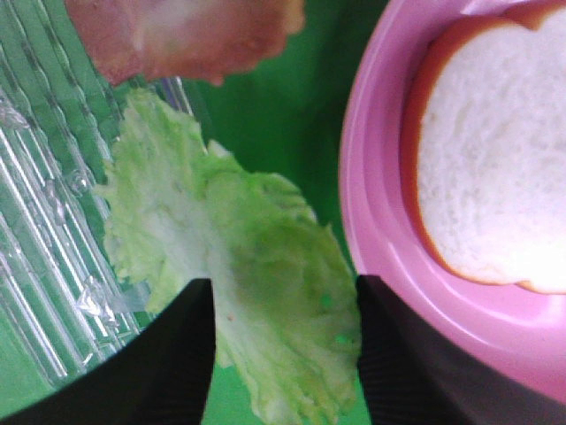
> depth from camera for the spot at pixel (489, 370)
~7.4 centimetres
> Tell me the distance between the spot at pixel (489, 370) and the spot at pixel (556, 128).
~9.5 centimetres
> Compare the depth of the spot at pixel (138, 72) and the spot at pixel (254, 275). Which is farther?
the spot at pixel (138, 72)
